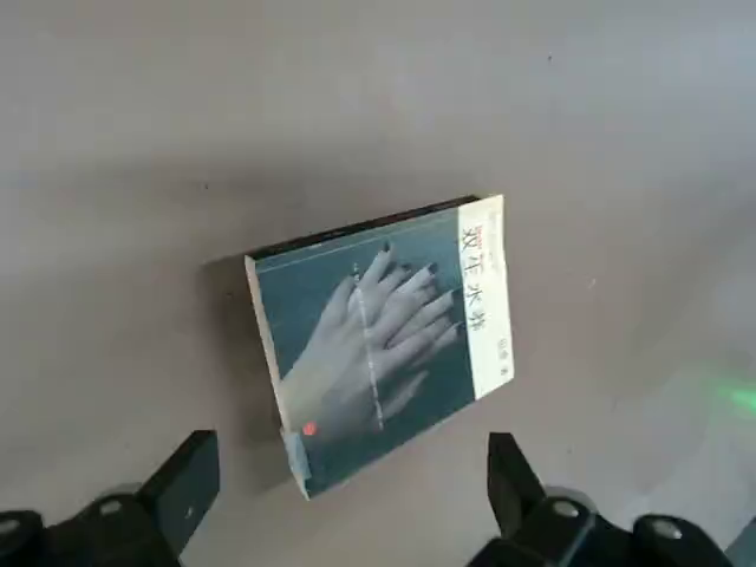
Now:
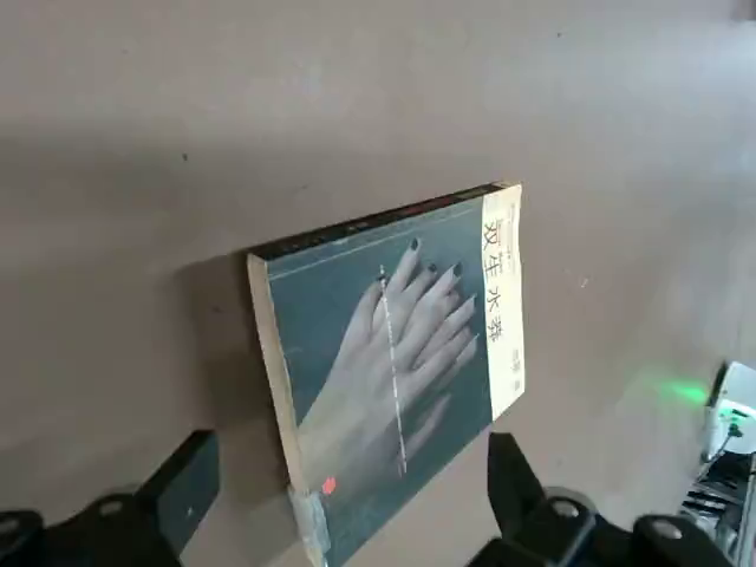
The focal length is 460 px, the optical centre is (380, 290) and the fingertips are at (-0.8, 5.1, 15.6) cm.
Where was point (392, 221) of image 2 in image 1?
[366, 229]
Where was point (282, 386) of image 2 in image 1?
[271, 351]
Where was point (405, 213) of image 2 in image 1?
[380, 222]
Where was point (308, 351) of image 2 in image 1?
[292, 326]
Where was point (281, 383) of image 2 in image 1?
[270, 348]
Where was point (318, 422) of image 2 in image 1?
[299, 380]
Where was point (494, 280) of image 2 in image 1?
[474, 278]
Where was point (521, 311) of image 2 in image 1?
[507, 306]
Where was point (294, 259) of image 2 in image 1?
[276, 258]
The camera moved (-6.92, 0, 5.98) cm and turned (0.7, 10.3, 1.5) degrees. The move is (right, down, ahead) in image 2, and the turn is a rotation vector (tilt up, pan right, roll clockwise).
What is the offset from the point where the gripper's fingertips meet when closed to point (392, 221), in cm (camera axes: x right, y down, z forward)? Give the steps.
In image 1: (366, 229)
Lens distortion: small
Corrected for the turn = (366, 229) rotated by (-0.7, -10.3, -1.5) degrees = (280, 235)
Shift in x = 280 - 392 = -112 px
Pixels from centre = 280 - 380 = -100 px
Depth = (focal length × move right - pixels from centre × move ahead) / shift = (460 × (-6.92) - (-100) × 5.98) / (-112) = (-3183.2 - (-598)) / (-112) = -2585.2 / (-112) = 23.1 cm
Right of the camera = (x - centre x) × depth / focal length = (392 - 380) × 23.1 / 460 = 0.6 cm
Down from the camera = (y - centre y) × depth / focal length = (221 - 290) × 23.1 / 460 = -3.5 cm
Offset = (right, down, depth) - fingertips = (0.6, -3.5, 23.1) - (-0.8, 5.1, 15.6) = (1.4, -8.6, 7.5) cm
Would the fingertips close on that exact spot? no
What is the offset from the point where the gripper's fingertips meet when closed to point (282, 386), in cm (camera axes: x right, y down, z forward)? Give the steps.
In image 1: (271, 351)
Lens distortion: small
Corrected for the turn = (271, 351) rotated by (-0.7, -10.3, -1.5) degrees = (180, 365)
Shift in x = 180 - 282 = -102 px
Pixels from centre = 180 - 380 = -200 px
Depth = (focal length × move right - pixels from centre × move ahead) / shift = (460 × (-6.92) - (-200) × 5.98) / (-102) = (-3183.2 - (-1196)) / (-102) = -1987.2 / (-102) = 19.5 cm
Right of the camera = (x - centre x) × depth / focal length = (282 - 380) × 19.5 / 460 = -4.2 cm
Down from the camera = (y - centre y) × depth / focal length = (386 - 290) × 19.5 / 460 = 4.1 cm
Offset = (right, down, depth) - fingertips = (-4.2, 4.1, 19.5) - (-0.8, 5.1, 15.6) = (-3.4, -1.0, 3.9) cm
Would the fingertips close on that exact spot? no
